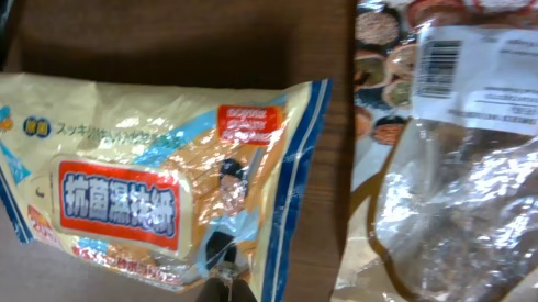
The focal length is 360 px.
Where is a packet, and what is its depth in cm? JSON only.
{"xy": [148, 174], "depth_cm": 19.1}
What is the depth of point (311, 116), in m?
0.157
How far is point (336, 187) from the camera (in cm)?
20.3
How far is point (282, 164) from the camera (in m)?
0.170
